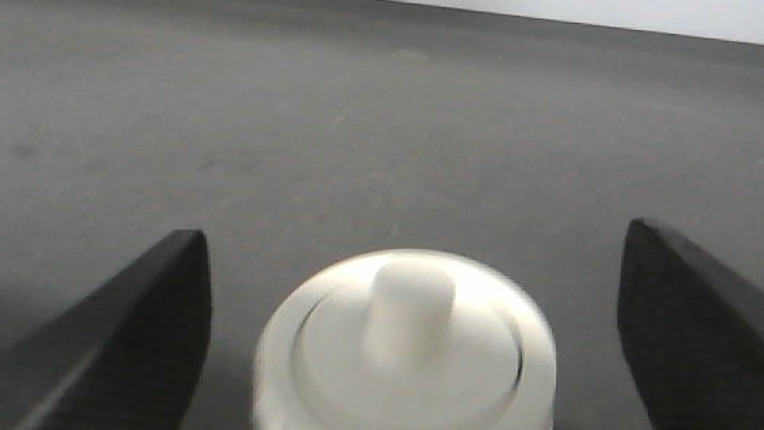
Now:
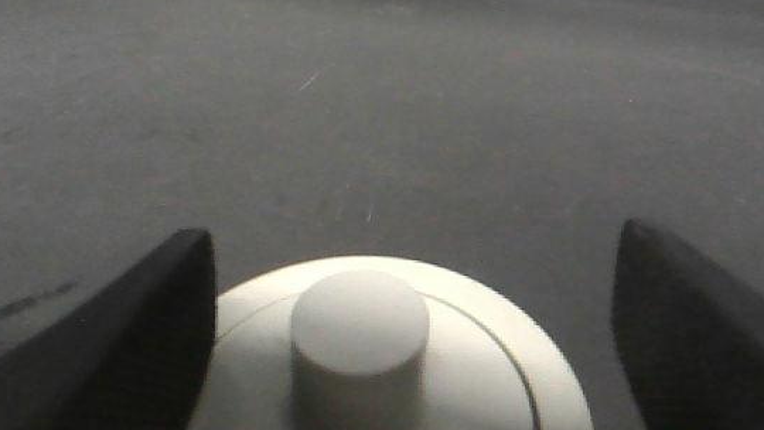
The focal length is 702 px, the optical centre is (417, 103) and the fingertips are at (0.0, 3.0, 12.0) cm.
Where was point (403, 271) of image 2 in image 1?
[433, 262]
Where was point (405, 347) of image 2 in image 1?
[442, 296]
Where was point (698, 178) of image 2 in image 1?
[664, 203]
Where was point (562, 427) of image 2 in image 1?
[536, 361]
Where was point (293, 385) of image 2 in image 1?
[368, 324]
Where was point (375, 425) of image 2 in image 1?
[418, 347]
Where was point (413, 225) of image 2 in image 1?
[431, 239]
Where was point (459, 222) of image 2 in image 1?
[467, 237]
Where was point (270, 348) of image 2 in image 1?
[354, 305]
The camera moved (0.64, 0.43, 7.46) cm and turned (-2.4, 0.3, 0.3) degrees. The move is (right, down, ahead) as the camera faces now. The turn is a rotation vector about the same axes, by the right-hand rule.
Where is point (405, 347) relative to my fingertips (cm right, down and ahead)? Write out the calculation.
Same point in image 1: (442, 296)
Lens distortion: small
With the camera's turn undone = (442, 296) rotated by (2.4, -0.3, -0.3) degrees = (439, 265)
Disparity in y = 265 - 347 = -82 px
Pixels from centre = 265 - 103 = 162 px
Depth = (focal length * move down - pixels from centre * move ahead) / disparity = (702 * 0.43 - 162 * 7.46) / (-82) = (301.86 - 1208.52) / (-82) = -906.66 / (-82) = 11.1 cm
Right of the camera = (x - centre x) * depth / focal length = (405 - 417) * 11.1 / 702 = -0.2 cm
Down from the camera = (y - centre y) * depth / focal length = (347 - 103) * 11.1 / 702 = 3.9 cm
From the fingertips = (right, down, depth) - fingertips = (-0.2, 3.9, 11.1) - (0.0, 3.0, 12.0) = (-0.2, 0.9, -0.9) cm
Is that point where the fingertips would close? yes
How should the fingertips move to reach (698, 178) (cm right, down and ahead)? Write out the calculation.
Same point in image 1: (664, 203)
Lens distortion: small
With the camera's turn undone = (664, 203) rotated by (2.4, -0.3, -0.3) degrees = (659, 172)
Disparity in x = 659 - 698 = -39 px
Pixels from centre = 659 - 417 = 242 px
Depth = (focal length * move right - pixels from centre * move ahead) / disparity = (702 * 0.64 - 242 * 7.46) / (-39) = (449.28 - 1805.32) / (-39) = -1356.04 / (-39) = 34.8 cm
Right of the camera ~ 13.8 cm
Down from the camera ~ 3.7 cm
From the fingertips = (right, down, depth) - fingertips = (13.8, 3.7, 34.8) - (0.0, 3.0, 12.0) = (13.8, 0.7, 22.8) cm
Is that point where the fingertips would close? no
